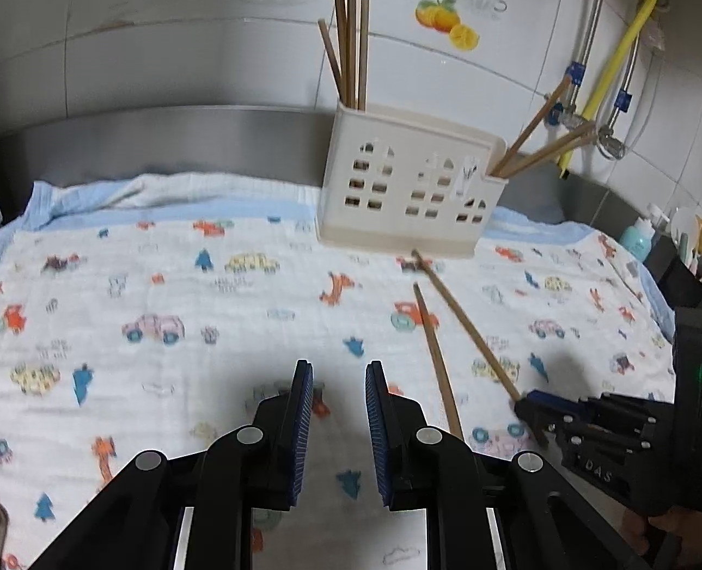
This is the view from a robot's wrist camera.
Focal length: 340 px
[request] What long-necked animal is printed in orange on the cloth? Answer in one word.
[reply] Giraffe
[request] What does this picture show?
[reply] Black gripper jaws are over a white cloth printed with cars, trees and animals, with two chopsticks lying on it and a cream holder containing more chopsticks near a tiled wall, while another black gripper is at the right.
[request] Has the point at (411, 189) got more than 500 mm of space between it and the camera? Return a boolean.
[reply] False
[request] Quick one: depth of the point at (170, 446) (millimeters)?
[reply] 164 mm from the camera.
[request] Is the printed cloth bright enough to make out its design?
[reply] Yes, the cloth is lit well enough for its printed design to be seen.
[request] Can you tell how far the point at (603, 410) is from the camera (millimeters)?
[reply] It's about 188 mm away.
